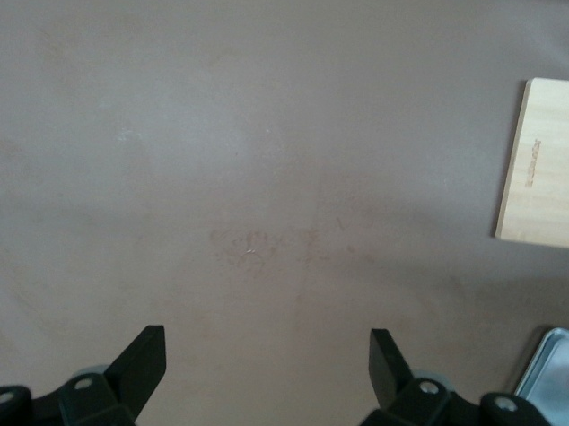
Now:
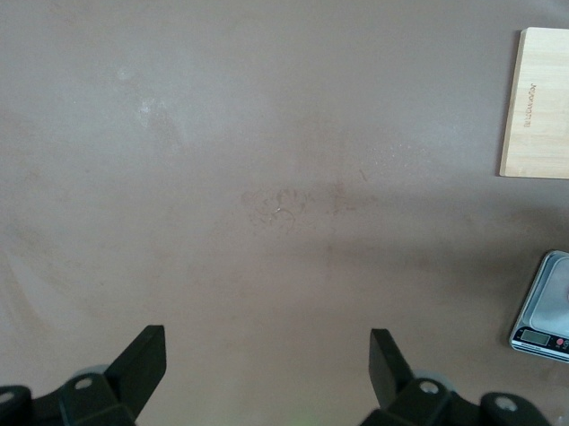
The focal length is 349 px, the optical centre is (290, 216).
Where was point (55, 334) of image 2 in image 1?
[16, 353]
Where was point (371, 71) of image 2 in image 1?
[355, 115]
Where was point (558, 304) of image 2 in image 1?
[559, 393]
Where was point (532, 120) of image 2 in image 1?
[535, 180]
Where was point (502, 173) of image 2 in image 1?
[497, 235]
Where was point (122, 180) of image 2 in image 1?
[93, 207]
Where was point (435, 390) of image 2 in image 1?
on the gripper
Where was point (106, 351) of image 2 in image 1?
[64, 376]
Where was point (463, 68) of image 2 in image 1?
[458, 118]
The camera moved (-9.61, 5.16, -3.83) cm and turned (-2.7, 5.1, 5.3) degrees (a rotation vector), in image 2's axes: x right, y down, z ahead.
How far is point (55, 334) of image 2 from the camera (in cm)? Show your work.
In image 1: (16, 353)
Lens distortion: small
Corrected for the turn = (16, 353) rotated by (2.7, -5.1, -5.3) degrees = (-17, 371)
Parallax in x = -17 - 55 = -72 px
Pixels from centre = -17 - 290 = -307 px
Depth = (focal length × move right - pixels from centre × move ahead) / parallax = (349 × (-9.61) - (-307) × (-3.83)) / (-72) = (-3353.89 - 1175.81) / (-72) = -4529.7 / (-72) = 62.9 cm
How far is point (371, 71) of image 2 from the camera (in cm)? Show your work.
In image 1: (355, 115)
Lens distortion: small
Corrected for the turn = (355, 115) rotated by (2.7, -5.1, -5.3) degrees = (314, 94)
Parallax in x = 314 - 371 = -57 px
Pixels from centre = 314 - 290 = 24 px
Depth = (focal length × move right - pixels from centre × move ahead) / parallax = (349 × (-9.61) - 24 × (-3.83)) / (-57) = (-3353.89 - (-91.92)) / (-57) = -3261.97 / (-57) = 57.2 cm
